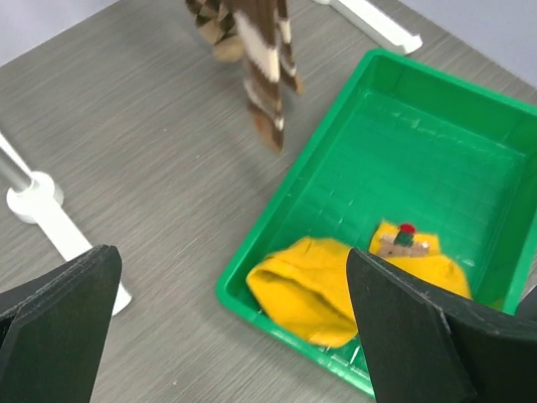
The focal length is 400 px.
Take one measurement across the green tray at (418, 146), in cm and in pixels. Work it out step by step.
True span ≈ 24.4 cm
Edge pixels: (302, 154), (521, 293)
Apparent span = √((521 − 302)² + (293 − 154)²) = 259 px
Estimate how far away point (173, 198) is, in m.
0.483
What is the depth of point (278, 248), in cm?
44.6
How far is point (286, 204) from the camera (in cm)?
43.0
